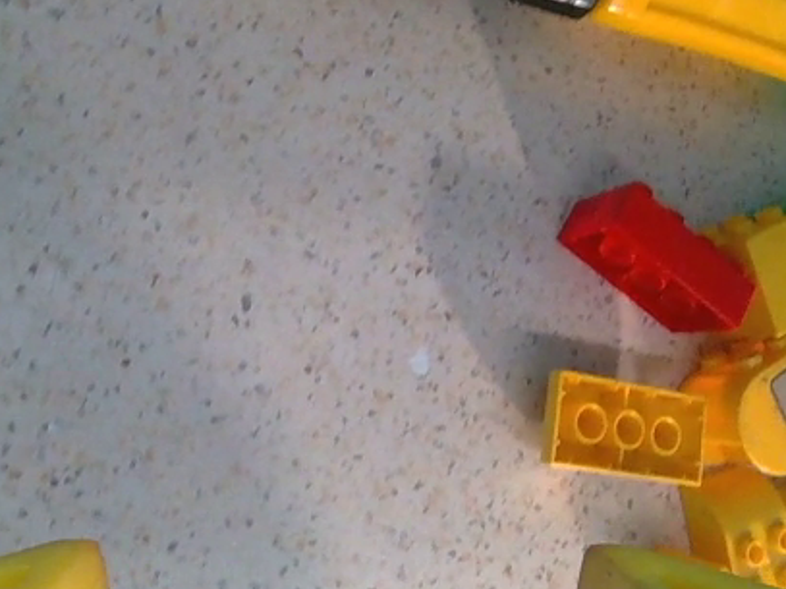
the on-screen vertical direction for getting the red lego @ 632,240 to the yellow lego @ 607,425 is down
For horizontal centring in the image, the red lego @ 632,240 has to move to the left.
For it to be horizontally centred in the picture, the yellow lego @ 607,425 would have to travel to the left.
